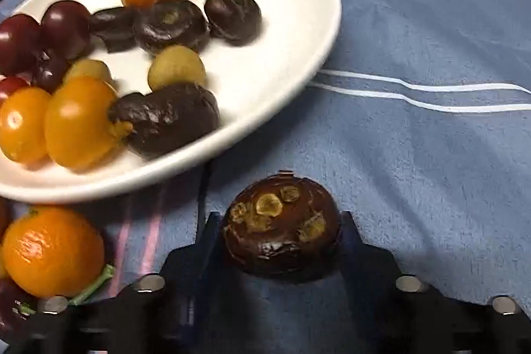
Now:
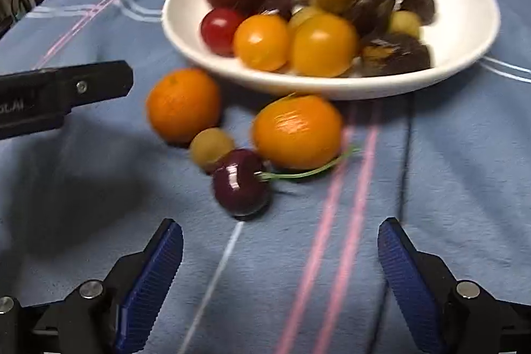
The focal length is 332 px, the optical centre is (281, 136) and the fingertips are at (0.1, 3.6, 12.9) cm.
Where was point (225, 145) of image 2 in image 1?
out of view
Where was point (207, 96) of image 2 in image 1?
out of view
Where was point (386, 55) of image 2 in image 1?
[127, 133]
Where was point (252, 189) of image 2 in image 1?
[15, 325]
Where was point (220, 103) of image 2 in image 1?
[3, 206]
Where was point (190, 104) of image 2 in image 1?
out of view
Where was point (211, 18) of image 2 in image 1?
out of view
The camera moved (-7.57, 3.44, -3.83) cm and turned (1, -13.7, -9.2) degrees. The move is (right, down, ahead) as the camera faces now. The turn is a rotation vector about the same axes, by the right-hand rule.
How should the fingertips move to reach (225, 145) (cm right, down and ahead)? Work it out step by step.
Match in image 1: out of view, so can't triangulate
Estimated depth ≈ 16.0 cm
Right of the camera = (x - centre x) × depth / focal length = (225 - 281) × 16.0 / 332 = -2.7 cm
Down from the camera = (y - centre y) × depth / focal length = (145 - 136) × 16.0 / 332 = 0.4 cm
From the fingertips = (right, down, depth) - fingertips = (-2.7, 0.4, 16.0) - (0.1, 3.6, 12.9) = (-2.8, -3.2, 3.1) cm
Between the fingers? no
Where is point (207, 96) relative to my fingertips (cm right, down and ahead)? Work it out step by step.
Match in image 1: out of view, so can't triangulate
Estimated depth ≈ 17.3 cm
Right of the camera = (x - centre x) × depth / focal length = (207 - 281) × 17.3 / 332 = -3.9 cm
Down from the camera = (y - centre y) × depth / focal length = (96 - 136) × 17.3 / 332 = -2.1 cm
From the fingertips = (right, down, depth) - fingertips = (-3.9, -2.1, 17.3) - (0.1, 3.6, 12.9) = (-4.0, -5.7, 4.4) cm
Between the fingers? no
